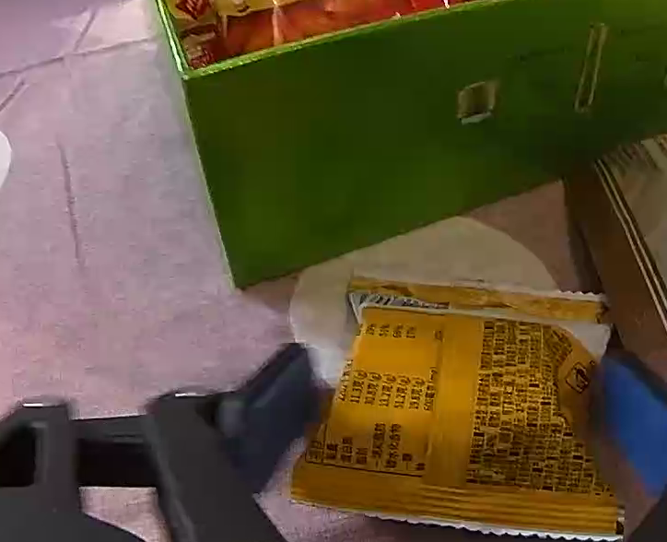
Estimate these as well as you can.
The picture puts the yellow snack packet located at <463, 414> at a depth of 13 cm.
Between pixel <637, 200> and the yellow snack packet located at <463, 414>, the distance is 9 cm.
The real-world distance between pixel <464, 387> and the green box located at <528, 100> is approximately 8 cm.
The distance from the camera to the green box located at <528, 100> comes out to 18 cm.
